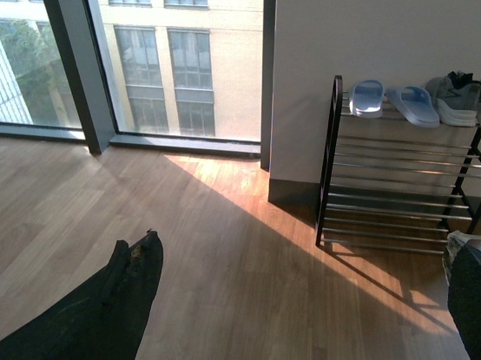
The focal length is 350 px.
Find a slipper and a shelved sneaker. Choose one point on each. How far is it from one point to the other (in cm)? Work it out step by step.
Slipper: at (412, 101), depth ≈ 93.0 cm
Shelved sneaker: at (453, 92), depth ≈ 88.0 cm
Gap across the image ≈ 8.6 cm
Depth gap = 93.0 − 88.0 = 5.0 cm
Total distance = √(gap across the image² + depth gap²) = √(8.6² + 5.0²) = 9.9 cm
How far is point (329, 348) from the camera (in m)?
0.848
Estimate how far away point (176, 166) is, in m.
1.547
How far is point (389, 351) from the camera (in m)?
0.841
